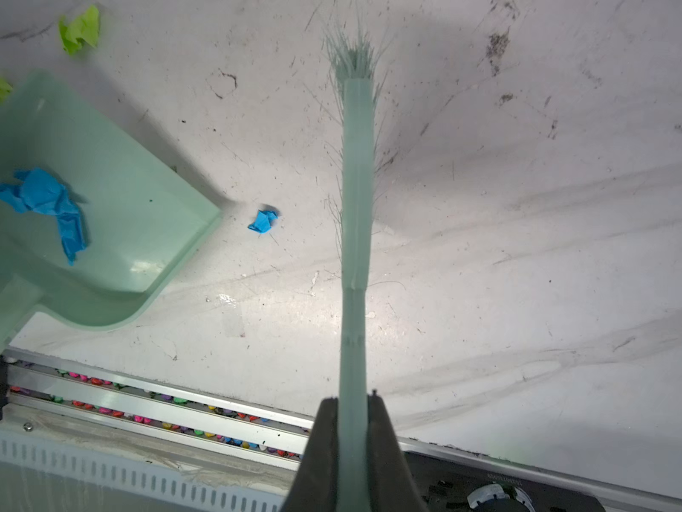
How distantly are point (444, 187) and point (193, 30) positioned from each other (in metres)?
0.23

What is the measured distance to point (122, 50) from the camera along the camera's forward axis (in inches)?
9.16

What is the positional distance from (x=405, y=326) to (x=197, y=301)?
192 mm

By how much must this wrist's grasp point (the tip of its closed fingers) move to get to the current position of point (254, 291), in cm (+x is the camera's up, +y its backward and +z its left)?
(1.8, -16.9, 8.0)

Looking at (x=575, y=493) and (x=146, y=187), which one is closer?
(x=146, y=187)

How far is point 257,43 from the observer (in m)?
0.22

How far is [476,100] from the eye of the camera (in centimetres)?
21.9

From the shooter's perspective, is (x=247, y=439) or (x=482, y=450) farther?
(x=247, y=439)

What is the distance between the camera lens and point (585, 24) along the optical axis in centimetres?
20.3

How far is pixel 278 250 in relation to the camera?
255 millimetres

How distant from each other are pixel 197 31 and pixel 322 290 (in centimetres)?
21.9

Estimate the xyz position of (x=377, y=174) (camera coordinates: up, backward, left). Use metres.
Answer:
(0.063, -0.236, -0.031)

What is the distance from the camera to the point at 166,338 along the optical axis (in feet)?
0.92

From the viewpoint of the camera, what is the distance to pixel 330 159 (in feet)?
0.78

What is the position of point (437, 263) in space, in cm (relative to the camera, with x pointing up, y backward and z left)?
(-0.5, -24.6, -8.4)

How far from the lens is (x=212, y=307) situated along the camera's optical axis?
0.27 meters

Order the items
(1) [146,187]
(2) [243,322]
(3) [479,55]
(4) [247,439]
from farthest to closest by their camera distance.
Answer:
(4) [247,439], (2) [243,322], (1) [146,187], (3) [479,55]

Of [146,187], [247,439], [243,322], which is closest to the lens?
[146,187]

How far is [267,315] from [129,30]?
244 mm

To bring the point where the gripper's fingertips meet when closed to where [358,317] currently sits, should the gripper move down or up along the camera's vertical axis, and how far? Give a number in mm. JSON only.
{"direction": "up", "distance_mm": 30}

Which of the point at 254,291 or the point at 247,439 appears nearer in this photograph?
the point at 254,291

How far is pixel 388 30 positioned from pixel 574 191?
19.0 centimetres

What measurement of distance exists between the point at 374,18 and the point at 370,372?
277 millimetres

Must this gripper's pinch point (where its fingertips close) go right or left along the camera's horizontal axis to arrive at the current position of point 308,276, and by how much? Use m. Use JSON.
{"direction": "left", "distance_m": 0.030}

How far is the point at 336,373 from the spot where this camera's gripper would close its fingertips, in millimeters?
186

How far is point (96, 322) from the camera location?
22.3 centimetres

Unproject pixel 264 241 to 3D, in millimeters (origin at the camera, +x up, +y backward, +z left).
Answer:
(12, -254, 66)
